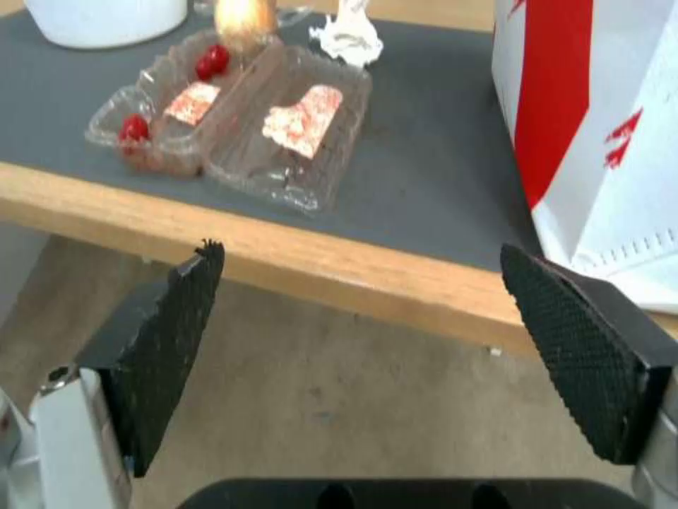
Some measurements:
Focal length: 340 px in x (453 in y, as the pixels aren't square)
The camera sees the tray seen at <241, 121> at a depth of thirty-five centimetres.
The distance from the camera to the surface at <42, 213> is twenty-eight centimetres.
The camera is separated from the surface at <635, 75> by sixteen centimetres.
Measured from the camera, the surface at <6, 353> is one hundred four centimetres away.
The image puts the surface at <371, 269> at a depth of twenty-five centimetres.
The depth of the surface at <222, 95> is thirty-eight centimetres.
The range from the camera to the surface at <492, 22> is fifty-five centimetres.
